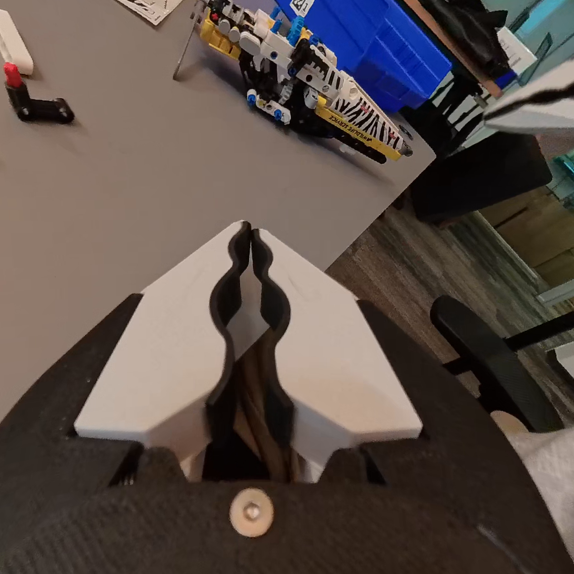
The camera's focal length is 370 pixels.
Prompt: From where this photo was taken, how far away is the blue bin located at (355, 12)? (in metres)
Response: about 0.442 m

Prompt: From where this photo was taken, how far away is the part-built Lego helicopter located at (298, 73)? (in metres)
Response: about 0.268 m

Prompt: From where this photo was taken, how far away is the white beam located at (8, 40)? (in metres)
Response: about 0.144 m

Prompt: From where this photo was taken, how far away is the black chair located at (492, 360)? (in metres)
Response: about 0.457 m

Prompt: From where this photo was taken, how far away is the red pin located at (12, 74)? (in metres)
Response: about 0.122 m

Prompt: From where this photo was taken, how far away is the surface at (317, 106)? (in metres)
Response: about 0.292 m

